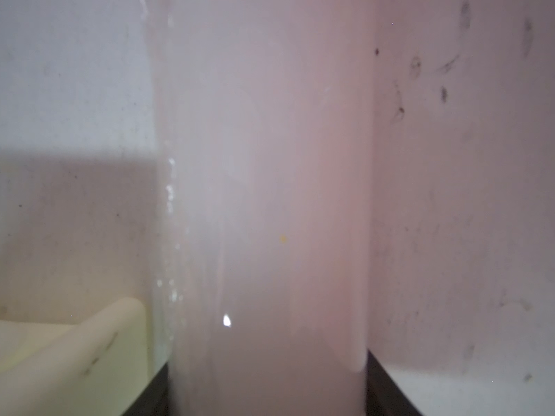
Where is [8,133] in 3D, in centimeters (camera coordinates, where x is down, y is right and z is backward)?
(-3.0, -11.7, -10.0)

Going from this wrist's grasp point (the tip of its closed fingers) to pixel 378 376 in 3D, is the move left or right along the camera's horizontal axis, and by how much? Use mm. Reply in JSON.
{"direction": "right", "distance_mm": 28}

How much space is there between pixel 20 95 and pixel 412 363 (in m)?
0.202

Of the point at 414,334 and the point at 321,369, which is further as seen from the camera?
the point at 414,334

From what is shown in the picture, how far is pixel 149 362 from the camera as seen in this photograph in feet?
0.340

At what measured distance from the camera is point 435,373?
0.341 feet

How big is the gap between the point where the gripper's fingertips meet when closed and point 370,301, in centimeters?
4.4

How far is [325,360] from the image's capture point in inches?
2.95

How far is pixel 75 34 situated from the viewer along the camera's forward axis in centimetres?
9.6

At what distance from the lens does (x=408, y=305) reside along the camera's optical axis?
10.2 cm

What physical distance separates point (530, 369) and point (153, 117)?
18.9cm

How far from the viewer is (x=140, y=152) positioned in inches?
3.89

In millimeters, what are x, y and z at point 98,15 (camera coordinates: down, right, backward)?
(-74, -74, -95)

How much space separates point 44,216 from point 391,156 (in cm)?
15.3

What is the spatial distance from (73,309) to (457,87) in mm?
188

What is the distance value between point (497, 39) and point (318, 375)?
5.37 inches

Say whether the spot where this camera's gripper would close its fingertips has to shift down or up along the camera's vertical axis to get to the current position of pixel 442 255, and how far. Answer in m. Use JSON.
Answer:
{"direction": "up", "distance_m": 0.032}

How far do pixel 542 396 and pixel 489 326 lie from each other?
38 mm

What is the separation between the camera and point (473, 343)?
4.02 inches

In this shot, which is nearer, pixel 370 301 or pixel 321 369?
pixel 321 369

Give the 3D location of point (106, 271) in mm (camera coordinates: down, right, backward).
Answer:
(27, -77, -104)

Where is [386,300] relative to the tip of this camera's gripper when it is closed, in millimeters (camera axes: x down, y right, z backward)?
(-13, 48, -7)

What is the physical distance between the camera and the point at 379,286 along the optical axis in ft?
0.334

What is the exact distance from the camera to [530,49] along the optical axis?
0.092 metres

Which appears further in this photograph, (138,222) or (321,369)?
(138,222)
